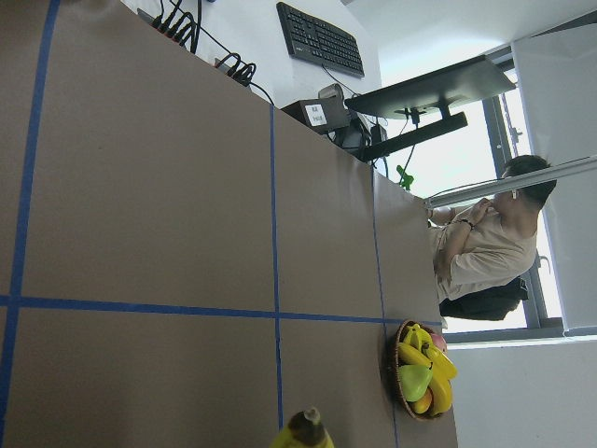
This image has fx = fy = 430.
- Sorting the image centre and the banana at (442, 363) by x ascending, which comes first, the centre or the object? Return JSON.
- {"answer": "the centre"}
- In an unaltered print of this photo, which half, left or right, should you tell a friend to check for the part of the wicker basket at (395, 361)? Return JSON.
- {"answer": "right"}
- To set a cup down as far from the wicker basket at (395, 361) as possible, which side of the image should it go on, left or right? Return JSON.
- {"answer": "left"}
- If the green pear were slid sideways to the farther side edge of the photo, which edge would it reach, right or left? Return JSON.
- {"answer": "left"}
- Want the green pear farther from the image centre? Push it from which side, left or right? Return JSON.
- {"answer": "left"}
